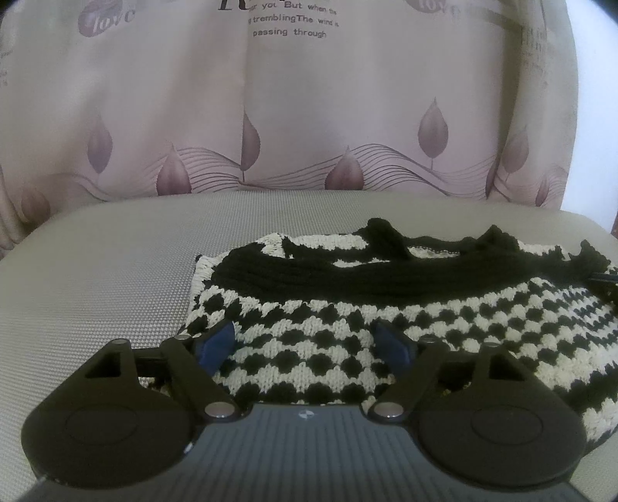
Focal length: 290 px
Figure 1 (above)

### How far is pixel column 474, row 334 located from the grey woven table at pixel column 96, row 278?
roughly 12.3 inches

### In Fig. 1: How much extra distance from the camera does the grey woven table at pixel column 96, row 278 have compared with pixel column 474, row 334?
roughly 3.5 inches

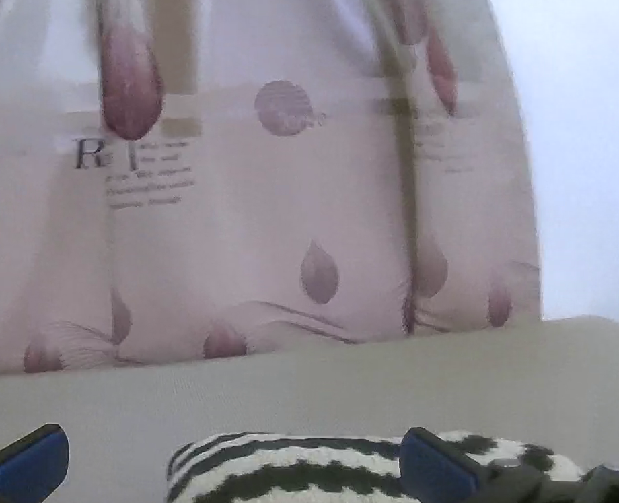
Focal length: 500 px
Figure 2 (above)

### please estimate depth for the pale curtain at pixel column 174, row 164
roughly 22.8 inches

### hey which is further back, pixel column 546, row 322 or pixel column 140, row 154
pixel column 546, row 322

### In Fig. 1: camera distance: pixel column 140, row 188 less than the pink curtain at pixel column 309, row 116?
no

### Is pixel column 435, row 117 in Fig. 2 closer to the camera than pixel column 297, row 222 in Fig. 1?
no

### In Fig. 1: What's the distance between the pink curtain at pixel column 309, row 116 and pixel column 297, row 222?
roughly 5.6 inches

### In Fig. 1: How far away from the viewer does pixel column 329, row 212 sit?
roughly 13.7 inches

